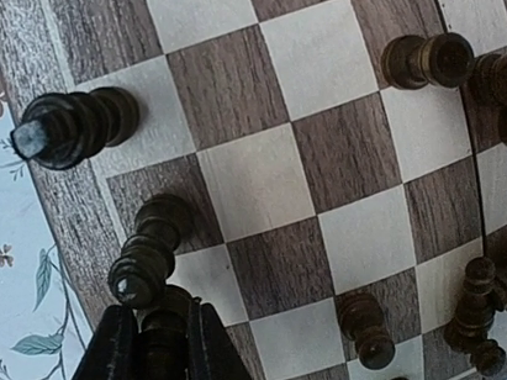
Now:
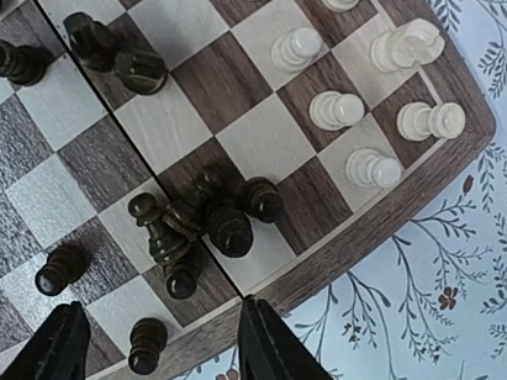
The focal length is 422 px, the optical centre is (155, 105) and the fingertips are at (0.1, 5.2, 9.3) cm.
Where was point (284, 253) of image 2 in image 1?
out of view
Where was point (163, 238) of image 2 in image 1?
[486, 310]
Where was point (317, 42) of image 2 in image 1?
out of view
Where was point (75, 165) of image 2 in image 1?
[419, 206]
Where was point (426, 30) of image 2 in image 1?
out of view
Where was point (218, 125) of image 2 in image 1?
out of view
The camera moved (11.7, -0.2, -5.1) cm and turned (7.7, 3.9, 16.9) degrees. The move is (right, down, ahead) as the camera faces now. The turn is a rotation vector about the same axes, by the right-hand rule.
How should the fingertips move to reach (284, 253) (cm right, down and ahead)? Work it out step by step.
In image 1: out of view, so can't triangulate
Depth by eye: about 15.8 cm
Right of the camera: about 5.2 cm
Down from the camera: about 6.0 cm
From the fingertips = (right, down, depth) - fingertips = (5.2, 6.0, 15.8) - (0.1, 5.2, 9.3) = (5.1, 0.8, 6.5) cm
Would the fingertips close on that exact spot? no
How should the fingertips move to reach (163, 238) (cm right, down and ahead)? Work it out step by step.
In image 1: (486, 310)
Lens distortion: too large to triangulate
Depth by eye: about 15.0 cm
Right of the camera: about 0.3 cm
Down from the camera: about 4.9 cm
From the fingertips = (right, down, depth) - fingertips = (0.3, 4.9, 15.0) - (0.1, 5.2, 9.3) = (0.2, -0.3, 5.7) cm
Would the fingertips close on that exact spot? no
